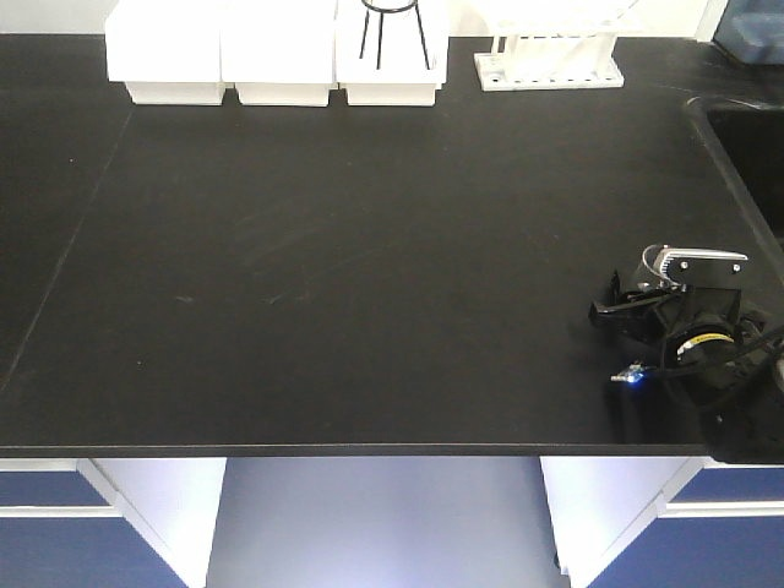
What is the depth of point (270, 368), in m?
0.608
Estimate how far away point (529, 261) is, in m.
0.703
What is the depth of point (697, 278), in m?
0.528
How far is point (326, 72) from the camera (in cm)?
85.1
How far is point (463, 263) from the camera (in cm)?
69.8
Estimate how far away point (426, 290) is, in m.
0.678
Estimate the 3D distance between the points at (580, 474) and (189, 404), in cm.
73.9
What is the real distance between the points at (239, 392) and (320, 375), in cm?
8.0
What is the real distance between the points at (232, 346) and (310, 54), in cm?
58.3
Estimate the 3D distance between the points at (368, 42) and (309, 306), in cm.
55.1
